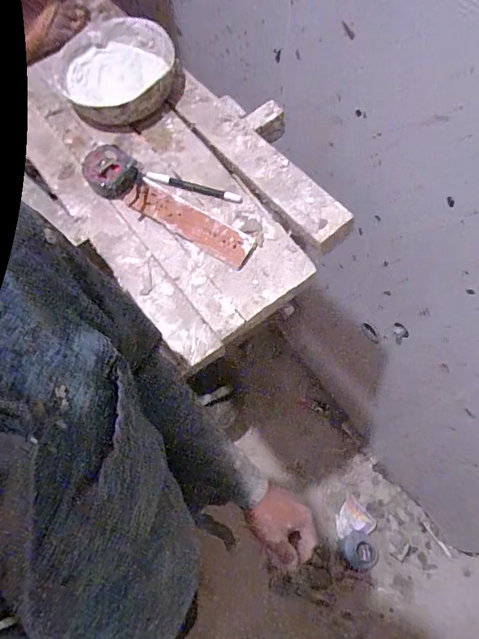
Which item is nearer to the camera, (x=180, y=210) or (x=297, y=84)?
(x=180, y=210)

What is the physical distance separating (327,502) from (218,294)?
1.093 m

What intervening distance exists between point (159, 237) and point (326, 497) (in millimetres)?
1134

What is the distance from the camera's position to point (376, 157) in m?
0.702

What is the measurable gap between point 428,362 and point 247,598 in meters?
0.980

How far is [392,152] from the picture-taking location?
66.6 centimetres

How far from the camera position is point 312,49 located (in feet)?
2.289

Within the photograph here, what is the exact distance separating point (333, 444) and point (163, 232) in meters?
1.139

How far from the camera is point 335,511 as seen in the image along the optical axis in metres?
1.383

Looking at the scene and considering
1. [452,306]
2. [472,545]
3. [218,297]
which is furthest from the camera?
[472,545]

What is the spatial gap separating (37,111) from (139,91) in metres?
0.173

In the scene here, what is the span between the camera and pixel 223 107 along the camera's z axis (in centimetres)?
67.2

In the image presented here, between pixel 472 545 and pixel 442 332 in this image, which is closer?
pixel 442 332

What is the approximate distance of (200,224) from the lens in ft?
1.966

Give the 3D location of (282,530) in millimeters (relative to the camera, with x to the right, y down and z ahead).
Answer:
(54, 265, 549)

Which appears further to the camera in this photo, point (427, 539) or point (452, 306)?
point (427, 539)

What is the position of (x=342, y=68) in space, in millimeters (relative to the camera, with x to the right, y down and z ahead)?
(157, -384, 668)

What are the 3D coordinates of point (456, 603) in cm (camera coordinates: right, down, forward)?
(59.0, 77.3, 118.9)

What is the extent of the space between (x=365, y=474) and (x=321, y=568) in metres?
0.334

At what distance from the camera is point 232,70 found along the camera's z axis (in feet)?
3.009

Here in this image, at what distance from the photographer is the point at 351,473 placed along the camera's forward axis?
5.003 feet

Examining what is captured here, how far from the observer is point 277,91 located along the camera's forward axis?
2.736 feet

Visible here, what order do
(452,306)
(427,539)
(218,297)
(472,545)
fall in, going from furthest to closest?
(427,539), (472,545), (452,306), (218,297)
